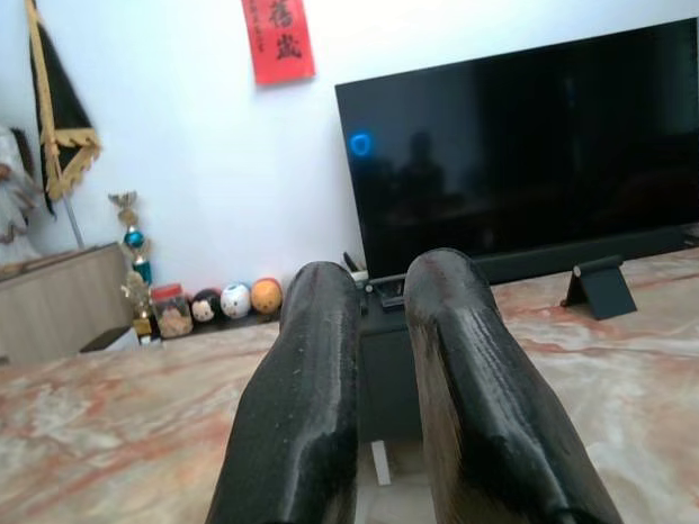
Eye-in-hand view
Distance from camera: which is greater, point 227,309 or point 38,433? Reply in plain English.
Looking at point 227,309 and point 38,433, the one further back is point 227,309.
Say the depth of point 629,505. Reply in plain English.
From the viewpoint of this photo, point 629,505 is 13.1 in away.
Tell me how far into the scene point 108,425 sits, measured from the camera. Reply in plain English.
In camera coordinates, point 108,425 has a depth of 24.1 in.
What's the depth of point 302,34 in this frame? Reply in plain English.
Seen from the camera, point 302,34 lies at a depth of 56.6 in.
Please compare point 614,278 and point 95,457 and say which is nearer to the camera. Reply in plain English.
The nearer to the camera, of point 614,278 and point 95,457, is point 95,457.
